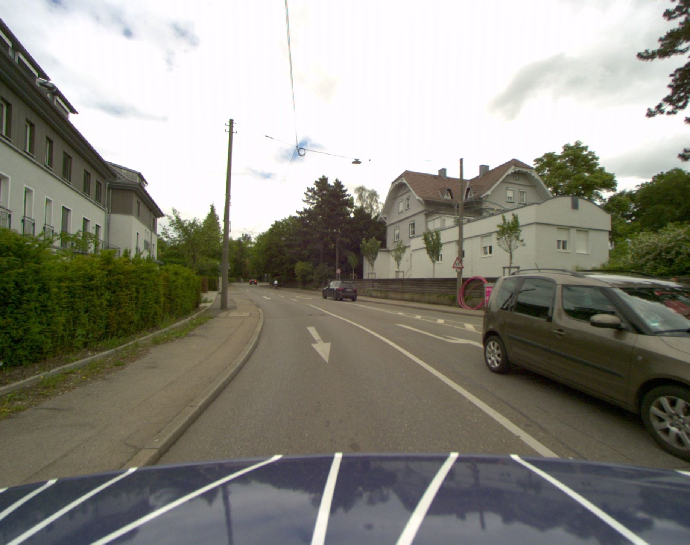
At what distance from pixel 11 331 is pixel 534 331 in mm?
7202

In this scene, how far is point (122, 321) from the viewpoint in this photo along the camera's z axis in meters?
7.46

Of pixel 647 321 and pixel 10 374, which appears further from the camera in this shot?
pixel 10 374

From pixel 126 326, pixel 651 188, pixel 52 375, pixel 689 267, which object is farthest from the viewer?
pixel 651 188

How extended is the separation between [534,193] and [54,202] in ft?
137

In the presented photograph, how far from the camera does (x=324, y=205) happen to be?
51.6 m

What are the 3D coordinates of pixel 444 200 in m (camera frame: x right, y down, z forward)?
(10.65, -7.67, 37.37)

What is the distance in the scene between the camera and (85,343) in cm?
630

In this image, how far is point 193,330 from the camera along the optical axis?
10.5 m

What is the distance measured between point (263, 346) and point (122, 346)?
10.1 ft

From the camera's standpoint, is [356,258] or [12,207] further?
[356,258]

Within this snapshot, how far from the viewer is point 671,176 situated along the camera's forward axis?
2144 inches

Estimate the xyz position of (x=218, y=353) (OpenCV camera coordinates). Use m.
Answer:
(-2.82, 1.80, 7.46)

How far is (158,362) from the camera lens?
21.4 ft

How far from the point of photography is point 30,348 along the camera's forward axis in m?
4.93

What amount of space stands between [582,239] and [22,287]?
28320mm

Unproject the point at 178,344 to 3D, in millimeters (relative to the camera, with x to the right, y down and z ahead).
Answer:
(-4138, 1780, 8344)

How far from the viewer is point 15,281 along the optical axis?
4.82 m

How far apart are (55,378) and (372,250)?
34.5 m

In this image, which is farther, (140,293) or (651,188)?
(651,188)

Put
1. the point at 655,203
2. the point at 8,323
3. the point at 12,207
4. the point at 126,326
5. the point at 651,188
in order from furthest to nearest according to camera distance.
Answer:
the point at 655,203 → the point at 651,188 → the point at 12,207 → the point at 126,326 → the point at 8,323

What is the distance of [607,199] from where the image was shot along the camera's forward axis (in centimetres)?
5912

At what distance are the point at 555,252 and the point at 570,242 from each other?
172 centimetres
